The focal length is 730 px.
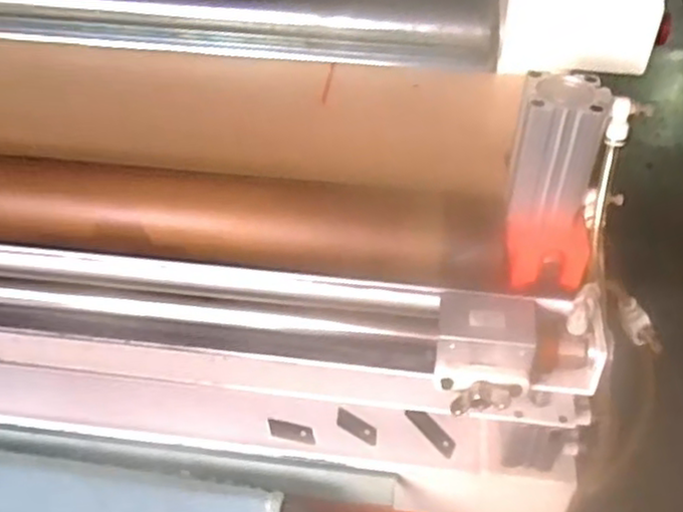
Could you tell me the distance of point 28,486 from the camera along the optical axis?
678 mm

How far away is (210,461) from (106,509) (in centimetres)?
10.0

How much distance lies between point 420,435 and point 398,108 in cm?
49.1

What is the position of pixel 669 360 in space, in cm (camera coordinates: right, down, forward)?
(76.8, 24.6, 169.3)

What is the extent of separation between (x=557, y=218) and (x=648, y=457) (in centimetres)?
118.8

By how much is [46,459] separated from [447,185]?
61.0 centimetres

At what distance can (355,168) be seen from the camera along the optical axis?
1.00 meters

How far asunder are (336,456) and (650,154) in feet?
6.86

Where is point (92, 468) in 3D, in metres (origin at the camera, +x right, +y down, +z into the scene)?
(-0.232, 0.199, 0.691)

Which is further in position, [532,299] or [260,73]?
[260,73]

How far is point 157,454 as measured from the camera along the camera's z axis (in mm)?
709

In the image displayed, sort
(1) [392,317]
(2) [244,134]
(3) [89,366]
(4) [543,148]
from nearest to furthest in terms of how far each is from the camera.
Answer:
(4) [543,148] < (1) [392,317] < (3) [89,366] < (2) [244,134]

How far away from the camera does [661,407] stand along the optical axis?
63.99 inches

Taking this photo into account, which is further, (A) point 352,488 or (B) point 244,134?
(B) point 244,134

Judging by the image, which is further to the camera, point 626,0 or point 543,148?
point 626,0

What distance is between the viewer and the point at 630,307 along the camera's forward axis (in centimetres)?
59.8

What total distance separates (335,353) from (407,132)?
0.50 m

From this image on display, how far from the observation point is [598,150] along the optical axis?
54.0 centimetres

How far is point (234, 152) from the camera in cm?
96.3

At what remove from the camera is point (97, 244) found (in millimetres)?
638

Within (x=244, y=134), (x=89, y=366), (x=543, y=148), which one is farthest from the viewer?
(x=244, y=134)

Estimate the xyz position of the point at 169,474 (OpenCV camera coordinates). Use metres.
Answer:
(-0.161, 0.205, 0.690)

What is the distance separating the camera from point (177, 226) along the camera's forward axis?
0.64 m
